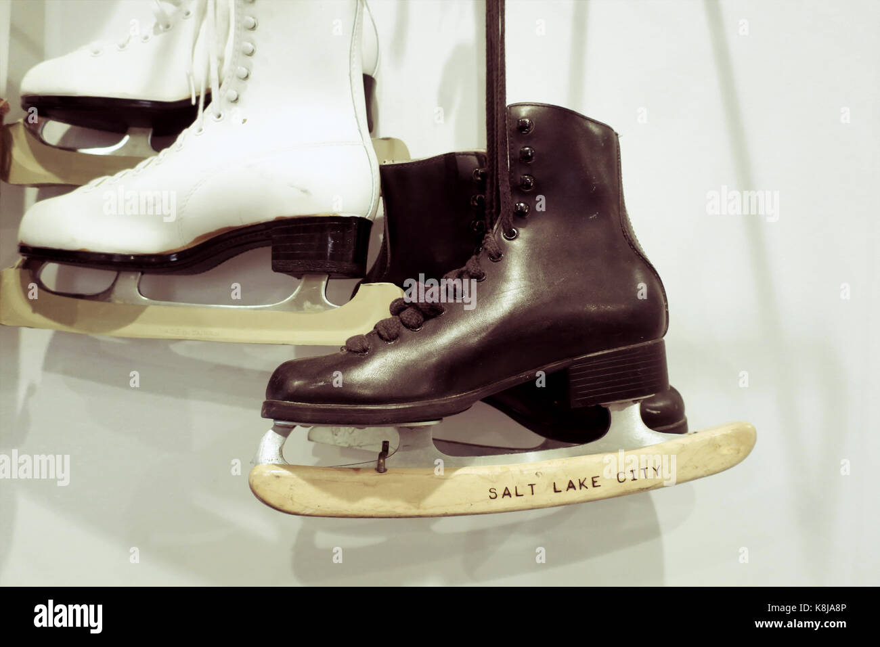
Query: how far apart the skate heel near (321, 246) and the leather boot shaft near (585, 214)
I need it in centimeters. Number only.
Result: 18.7
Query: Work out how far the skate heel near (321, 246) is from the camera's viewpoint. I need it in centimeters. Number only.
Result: 44.7
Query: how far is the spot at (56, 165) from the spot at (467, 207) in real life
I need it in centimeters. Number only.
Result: 33.8
